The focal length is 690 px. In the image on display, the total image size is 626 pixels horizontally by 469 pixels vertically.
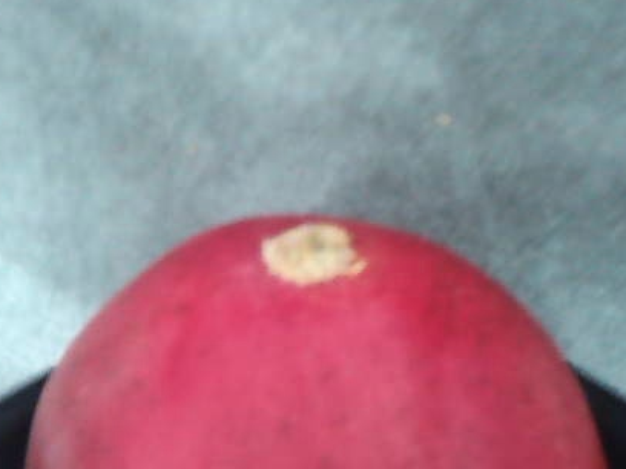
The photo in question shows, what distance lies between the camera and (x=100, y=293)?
0.459ft

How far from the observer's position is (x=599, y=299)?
0.12m

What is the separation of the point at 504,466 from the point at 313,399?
20 mm

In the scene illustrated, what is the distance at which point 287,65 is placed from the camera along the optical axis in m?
0.12

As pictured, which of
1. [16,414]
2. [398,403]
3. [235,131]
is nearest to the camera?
[398,403]

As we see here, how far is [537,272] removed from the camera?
0.12 meters

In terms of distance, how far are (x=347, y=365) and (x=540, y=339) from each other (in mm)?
28

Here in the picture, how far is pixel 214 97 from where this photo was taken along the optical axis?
0.12 metres

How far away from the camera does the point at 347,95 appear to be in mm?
119

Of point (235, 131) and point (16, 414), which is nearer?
point (16, 414)

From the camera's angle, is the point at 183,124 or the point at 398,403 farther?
the point at 183,124

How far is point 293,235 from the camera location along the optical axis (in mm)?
87

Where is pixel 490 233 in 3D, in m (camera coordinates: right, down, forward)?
(0.031, 0.000, 0.123)

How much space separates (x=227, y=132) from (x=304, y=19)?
0.02 m

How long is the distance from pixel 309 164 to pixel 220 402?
0.199ft

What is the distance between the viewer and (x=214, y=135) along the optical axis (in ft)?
0.41

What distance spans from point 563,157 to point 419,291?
0.05 meters

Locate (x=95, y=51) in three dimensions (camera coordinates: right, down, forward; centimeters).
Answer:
(-3.9, -3.3, 12.3)

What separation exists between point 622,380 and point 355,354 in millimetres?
76

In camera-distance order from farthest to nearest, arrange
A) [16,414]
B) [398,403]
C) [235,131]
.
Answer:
[235,131]
[16,414]
[398,403]

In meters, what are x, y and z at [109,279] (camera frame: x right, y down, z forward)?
(-0.040, 0.009, 0.138)

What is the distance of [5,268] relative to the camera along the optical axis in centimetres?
14.1

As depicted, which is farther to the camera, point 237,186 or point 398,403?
point 237,186
